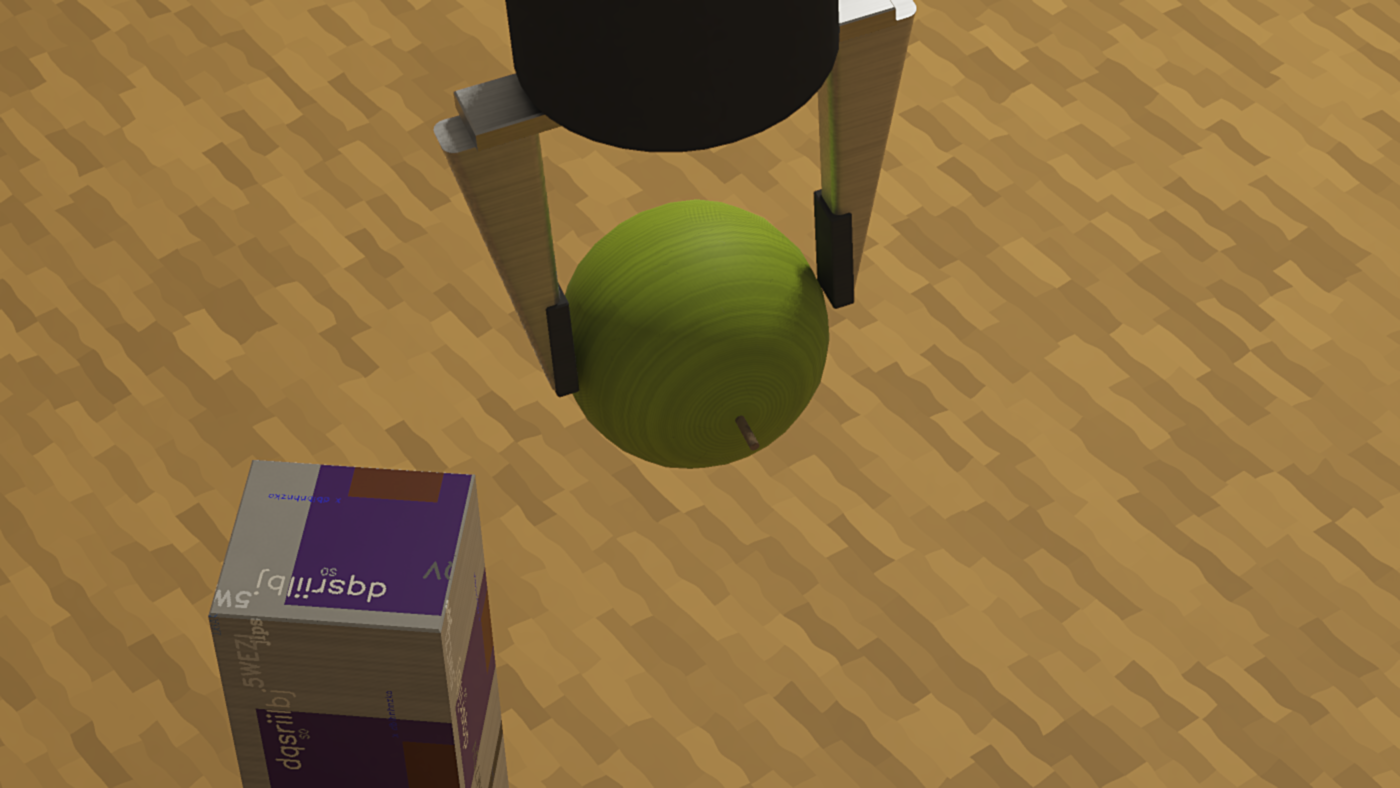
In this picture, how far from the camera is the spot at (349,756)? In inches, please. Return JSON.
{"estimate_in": 40.3}

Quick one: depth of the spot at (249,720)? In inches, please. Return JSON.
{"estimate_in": 40.0}

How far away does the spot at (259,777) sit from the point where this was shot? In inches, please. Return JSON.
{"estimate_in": 40.9}

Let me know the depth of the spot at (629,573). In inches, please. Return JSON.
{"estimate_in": 48.8}

